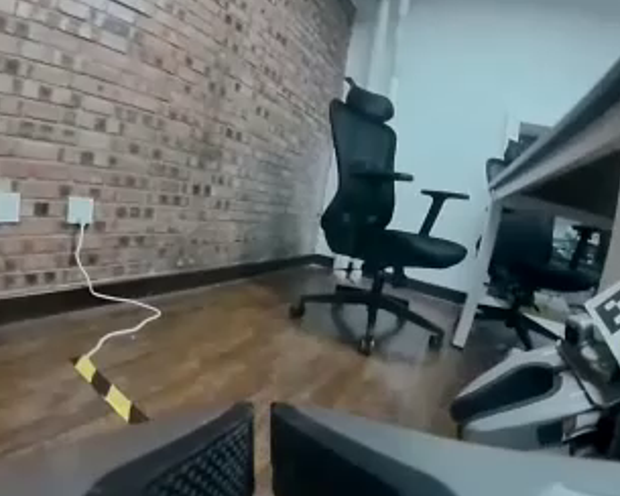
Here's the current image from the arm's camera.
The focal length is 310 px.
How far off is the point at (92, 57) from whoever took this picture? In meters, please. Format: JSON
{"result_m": 0.773}
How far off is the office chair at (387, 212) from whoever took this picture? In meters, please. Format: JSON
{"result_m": 1.570}
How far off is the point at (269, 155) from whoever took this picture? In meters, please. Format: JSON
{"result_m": 1.795}
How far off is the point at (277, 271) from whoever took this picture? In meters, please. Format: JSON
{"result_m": 2.172}
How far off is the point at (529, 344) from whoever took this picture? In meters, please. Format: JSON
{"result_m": 1.356}
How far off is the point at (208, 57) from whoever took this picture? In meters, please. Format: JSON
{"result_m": 1.212}
